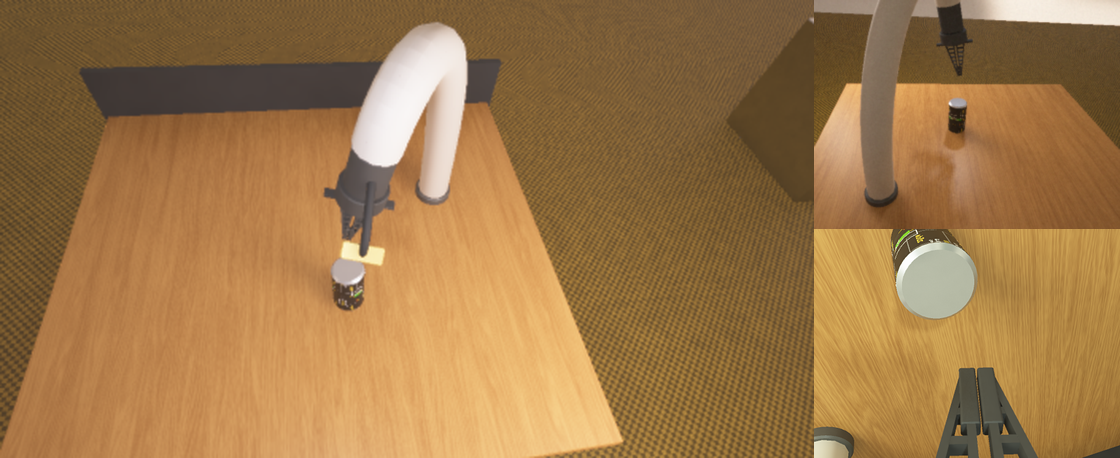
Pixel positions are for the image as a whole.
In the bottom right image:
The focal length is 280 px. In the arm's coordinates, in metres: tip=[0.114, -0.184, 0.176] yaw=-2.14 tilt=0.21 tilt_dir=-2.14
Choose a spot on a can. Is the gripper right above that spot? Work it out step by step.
Can: pixel (931, 267)
Where the gripper would land: (938, 285)
Error right in the image ≈ -0.004 m
Error up in the image ≈ 0.014 m
Image right, in the arm's axes = (cos(yaw), sin(yaw)) = (cos(-2.14), sin(-2.14)) = (-0.539, -0.842)
Image up, in the arm's axes = (-sin(yaw), cos(yaw)) = (0.842, -0.539)
Move = error right × image right + error up × image up = -0.004 × (-0.539, -0.842) + 0.014 × (0.842, -0.539) = (0.014, -0.004) m
Goal = tip + move = (0.114, -0.184) + (0.014, -0.004) = (0.128, -0.188) m
Length of the move = √(0.014² + (-0.004)²) = 0.015 m
Lined up (within 0.02 m)? 0.015 < 0.02, so yes
